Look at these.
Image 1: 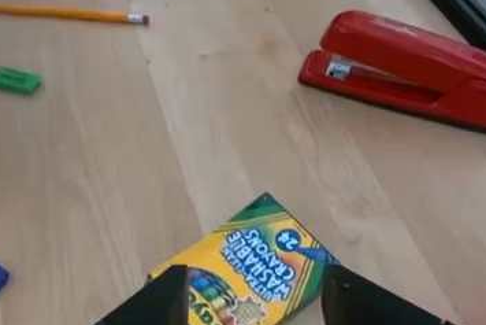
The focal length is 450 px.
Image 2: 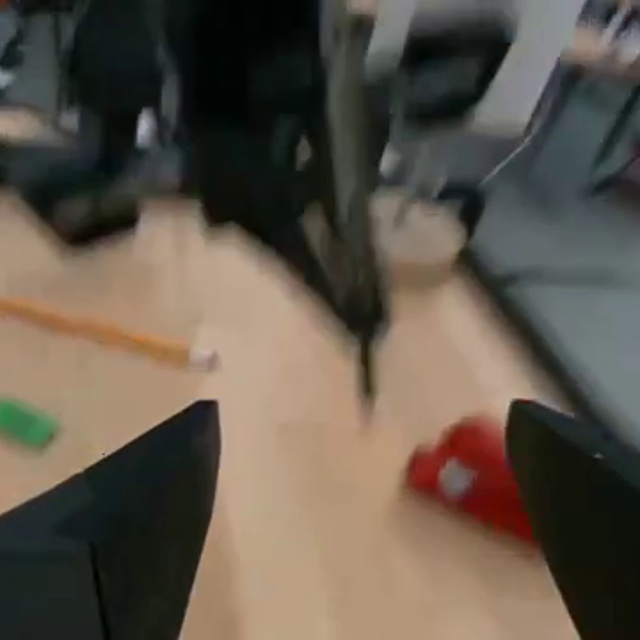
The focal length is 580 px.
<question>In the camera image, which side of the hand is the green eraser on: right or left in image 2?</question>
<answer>left</answer>
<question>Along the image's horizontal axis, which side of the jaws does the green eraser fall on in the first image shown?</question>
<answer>left</answer>
